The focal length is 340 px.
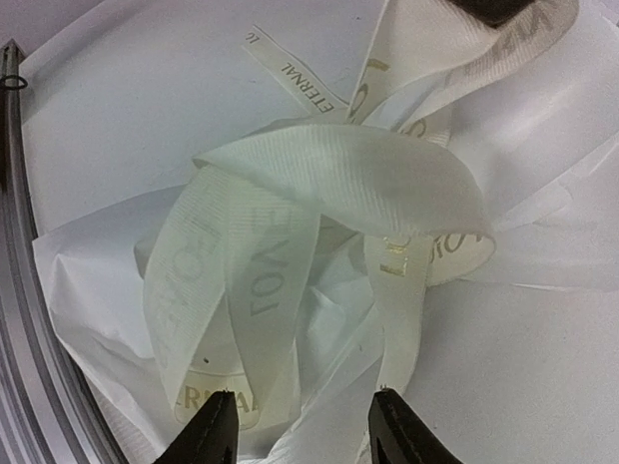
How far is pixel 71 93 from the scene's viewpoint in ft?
0.92

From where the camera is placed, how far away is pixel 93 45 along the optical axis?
0.31 meters

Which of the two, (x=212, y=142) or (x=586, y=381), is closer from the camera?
(x=586, y=381)

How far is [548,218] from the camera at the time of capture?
18.2cm

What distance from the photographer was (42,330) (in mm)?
179

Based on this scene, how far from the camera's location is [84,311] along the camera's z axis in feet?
0.35

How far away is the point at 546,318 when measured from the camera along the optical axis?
0.16 m

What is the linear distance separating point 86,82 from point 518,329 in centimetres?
42.1

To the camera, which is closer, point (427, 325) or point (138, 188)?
point (427, 325)

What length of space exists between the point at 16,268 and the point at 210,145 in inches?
7.21

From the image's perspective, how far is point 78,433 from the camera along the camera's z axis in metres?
0.15

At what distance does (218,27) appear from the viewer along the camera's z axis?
283 millimetres

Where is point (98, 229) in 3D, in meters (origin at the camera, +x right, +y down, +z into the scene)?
(-0.075, -0.001, 0.107)

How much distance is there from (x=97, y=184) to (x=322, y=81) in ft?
0.62

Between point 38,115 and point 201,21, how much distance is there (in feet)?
0.67

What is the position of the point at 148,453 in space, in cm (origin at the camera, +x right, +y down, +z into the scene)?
(-9.3, 12.8, 15.5)

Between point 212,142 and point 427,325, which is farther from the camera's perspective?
point 212,142
